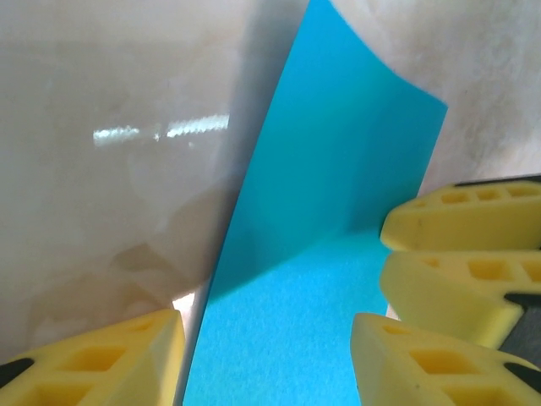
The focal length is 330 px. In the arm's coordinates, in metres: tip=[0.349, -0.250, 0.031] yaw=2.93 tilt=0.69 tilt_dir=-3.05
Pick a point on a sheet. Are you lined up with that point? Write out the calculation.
Sheet: at (330, 194)
Where the gripper would land if lowered straight down: (239, 305)
Error right in the image ~ 0.037 m
Error up in the image ~ 0.031 m
Image right, in the arm's axes = (cos(yaw), sin(yaw)) = (cos(2.93), sin(2.93)) = (-0.978, 0.210)
Image up, in the arm's axes = (-sin(yaw), cos(yaw)) = (-0.210, -0.978)
Move = error right * image right + error up * image up = 0.037 * (-0.978, 0.210) + 0.031 * (-0.210, -0.978) = (-0.043, -0.023) m
Goal = tip + move = (0.349, -0.250) + (-0.043, -0.023) = (0.306, -0.273) m
Length of the move = sqrt((-0.043)**2 + (-0.023)**2) = 0.049 m
Lined up (within 0.02 m)? 0.049 >= 0.02, so no
